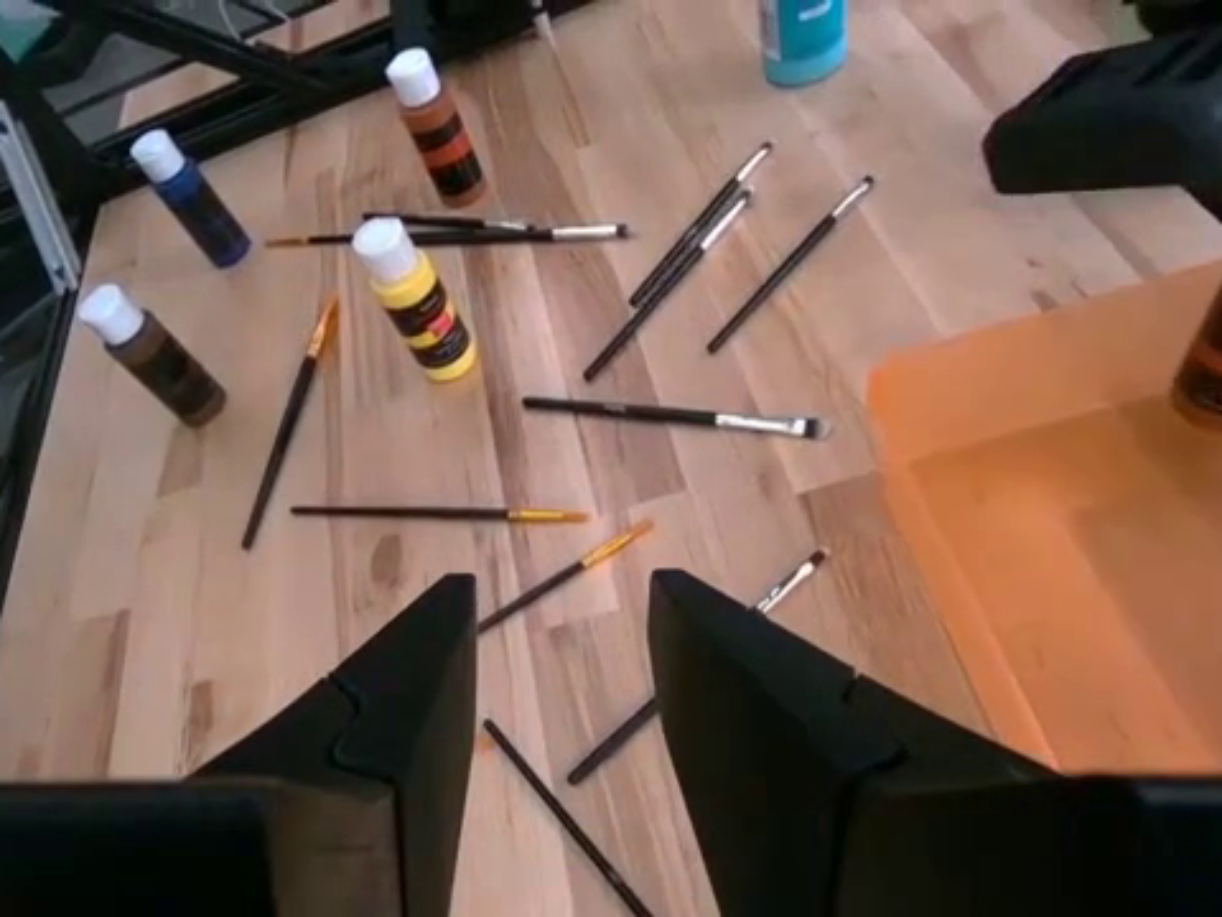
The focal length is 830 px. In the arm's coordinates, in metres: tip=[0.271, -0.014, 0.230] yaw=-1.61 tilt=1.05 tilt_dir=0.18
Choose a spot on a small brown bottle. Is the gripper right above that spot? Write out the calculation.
Small brown bottle: pixel (138, 340)
Going straight down, the gripper lands at: (768, 901)
Gap right in the picture ≈ -0.277 m
Gap up in the picture ≈ 0.278 m
Picture right, in the arm's axes = (cos(yaw), sin(yaw)) = (cos(-1.61), sin(-1.61)) = (-0.039, -0.999)
Picture up, in the arm's axes = (-sin(yaw), cos(yaw)) = (0.999, -0.039)
Move = gap right * picture right + gap up * picture up = -0.277 * (-0.039, -0.999) + 0.278 * (0.999, -0.039) = (0.289, 0.266) m
Goal = tip + move = (0.271, -0.014) + (0.289, 0.266) = (0.560, 0.252) m
Distance to move = sqrt(0.289^2 + 0.266^2) = 0.393 m
Lined up (within 0.02 m)? 0.393 >= 0.02, so no
